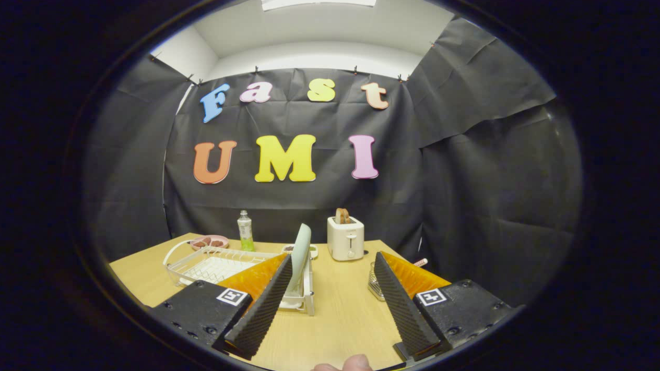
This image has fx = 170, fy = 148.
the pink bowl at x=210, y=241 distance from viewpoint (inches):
25.6
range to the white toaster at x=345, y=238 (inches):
23.3
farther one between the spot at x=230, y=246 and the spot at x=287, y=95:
spot at x=287, y=95
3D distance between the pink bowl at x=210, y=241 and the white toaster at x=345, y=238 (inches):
26.8
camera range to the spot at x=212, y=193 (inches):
33.5
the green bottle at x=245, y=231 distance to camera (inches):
24.6
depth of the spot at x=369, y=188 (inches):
38.6
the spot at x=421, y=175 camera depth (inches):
39.5
